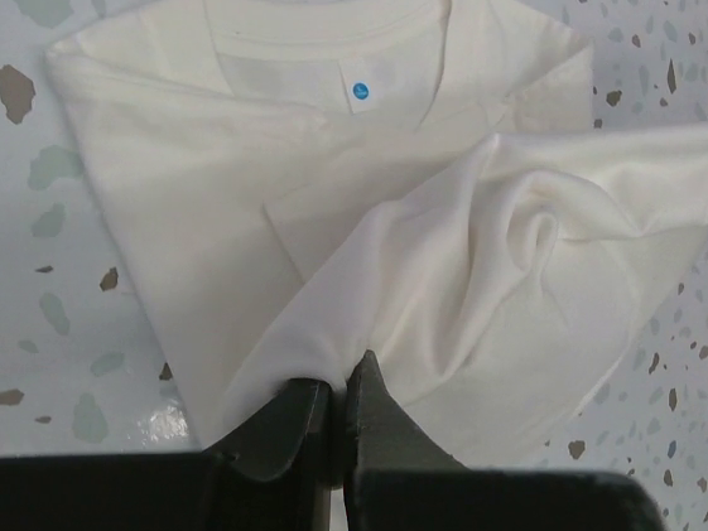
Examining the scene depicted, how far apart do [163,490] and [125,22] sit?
226mm

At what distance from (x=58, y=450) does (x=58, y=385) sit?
27 mm

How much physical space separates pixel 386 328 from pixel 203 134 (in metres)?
0.129

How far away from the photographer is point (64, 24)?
198 millimetres

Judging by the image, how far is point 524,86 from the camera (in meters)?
0.305

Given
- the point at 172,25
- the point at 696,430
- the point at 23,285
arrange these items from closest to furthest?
the point at 23,285 → the point at 172,25 → the point at 696,430

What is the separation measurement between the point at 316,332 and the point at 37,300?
0.449ft

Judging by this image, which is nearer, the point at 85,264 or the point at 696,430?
the point at 85,264

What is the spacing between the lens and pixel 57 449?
20.2 centimetres

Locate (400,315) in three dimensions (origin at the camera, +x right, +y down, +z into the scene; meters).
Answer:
(0.015, 0.016, 0.154)

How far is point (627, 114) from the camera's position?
0.365m

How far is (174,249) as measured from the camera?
0.219 meters

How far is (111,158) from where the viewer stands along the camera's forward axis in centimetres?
20.5

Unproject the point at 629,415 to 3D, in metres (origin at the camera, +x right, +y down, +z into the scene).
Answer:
(0.223, 0.122, 0.385)

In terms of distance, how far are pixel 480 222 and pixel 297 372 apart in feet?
0.322

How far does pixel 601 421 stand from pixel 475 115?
0.253 meters

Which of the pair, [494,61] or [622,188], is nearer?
[622,188]

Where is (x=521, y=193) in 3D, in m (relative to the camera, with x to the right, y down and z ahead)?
(0.065, -0.028, 0.188)

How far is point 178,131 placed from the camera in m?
0.216

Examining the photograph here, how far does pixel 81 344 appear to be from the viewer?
205 mm

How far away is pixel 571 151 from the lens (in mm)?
206

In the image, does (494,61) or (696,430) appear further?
(696,430)

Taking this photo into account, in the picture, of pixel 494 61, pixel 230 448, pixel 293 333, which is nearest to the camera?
pixel 230 448
